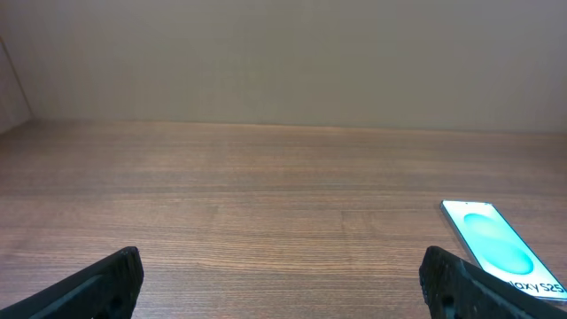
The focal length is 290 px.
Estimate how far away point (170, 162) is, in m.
0.479
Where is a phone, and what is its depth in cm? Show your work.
Pixel: (502, 255)
Edge pixels: (456, 201), (539, 297)
Span in pixels = √((539 - 456)² + (297 - 201)²) = 127 px
Real span ≈ 13.8 cm
Distance = focal length × real span / span in pixels = 290 × 13.8 / 127 = 31.5 cm
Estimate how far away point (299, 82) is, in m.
0.590
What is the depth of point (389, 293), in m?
0.278
